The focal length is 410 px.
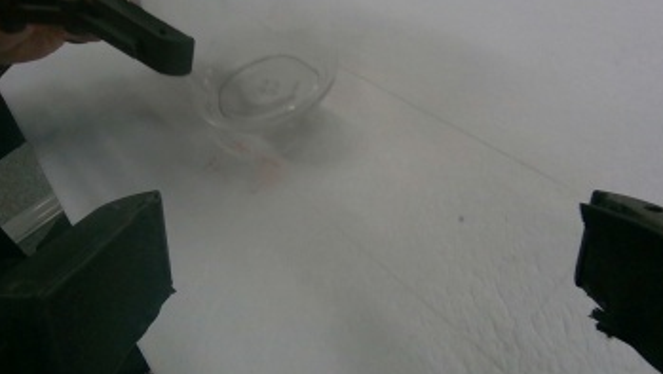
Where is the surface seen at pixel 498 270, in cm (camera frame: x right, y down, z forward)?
(7.6, 3.8, 18.6)

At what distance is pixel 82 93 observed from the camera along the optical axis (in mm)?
338

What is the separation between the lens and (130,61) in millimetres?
354

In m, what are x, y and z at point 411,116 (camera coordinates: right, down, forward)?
(0.049, -0.043, 0.251)

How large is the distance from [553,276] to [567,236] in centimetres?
2.2

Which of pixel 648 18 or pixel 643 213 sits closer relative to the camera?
pixel 643 213

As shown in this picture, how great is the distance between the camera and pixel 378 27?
0.314 m

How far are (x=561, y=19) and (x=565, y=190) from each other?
144mm

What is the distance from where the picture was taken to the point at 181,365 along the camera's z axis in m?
0.191

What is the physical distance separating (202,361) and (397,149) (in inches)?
5.89

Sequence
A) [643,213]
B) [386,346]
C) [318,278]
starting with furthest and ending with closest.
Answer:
[318,278], [386,346], [643,213]

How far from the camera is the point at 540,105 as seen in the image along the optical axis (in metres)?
0.236

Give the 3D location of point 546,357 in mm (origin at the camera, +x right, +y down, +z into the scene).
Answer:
(85, 68, 162)

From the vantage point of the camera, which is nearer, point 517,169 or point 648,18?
point 517,169

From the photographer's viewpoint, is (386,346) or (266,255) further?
(266,255)

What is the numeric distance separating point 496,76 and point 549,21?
0.218ft

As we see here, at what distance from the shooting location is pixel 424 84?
0.871 ft

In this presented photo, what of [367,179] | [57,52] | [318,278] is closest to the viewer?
[318,278]

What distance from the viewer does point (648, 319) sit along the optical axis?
0.244ft

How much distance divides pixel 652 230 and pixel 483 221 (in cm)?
13.1

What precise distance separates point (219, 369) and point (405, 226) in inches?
4.32

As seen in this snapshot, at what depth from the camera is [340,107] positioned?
0.269 metres

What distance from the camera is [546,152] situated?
217 mm
